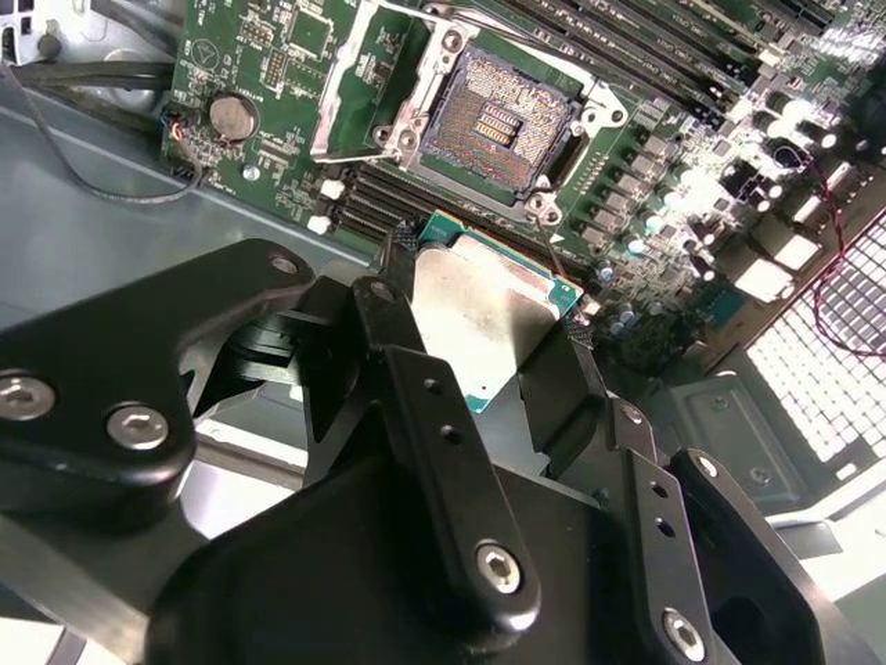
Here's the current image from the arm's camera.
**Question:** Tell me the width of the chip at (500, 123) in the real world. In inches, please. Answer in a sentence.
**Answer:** To fit around the chip at (500, 123), the fingers should spread 2.3 in.

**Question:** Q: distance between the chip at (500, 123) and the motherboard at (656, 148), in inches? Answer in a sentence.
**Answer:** A string stretched from the chip at (500, 123) to the motherboard at (656, 148) would measure 2.9 in.

